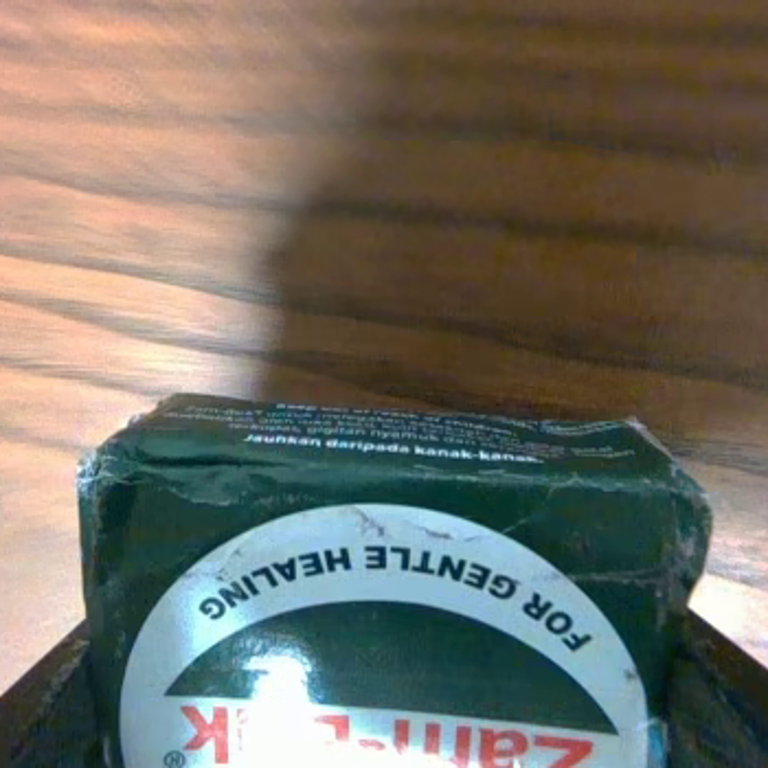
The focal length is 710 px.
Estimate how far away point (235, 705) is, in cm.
7.3
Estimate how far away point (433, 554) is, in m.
0.069
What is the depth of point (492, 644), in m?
0.070
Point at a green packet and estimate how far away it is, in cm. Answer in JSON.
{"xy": [387, 582], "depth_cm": 7.0}
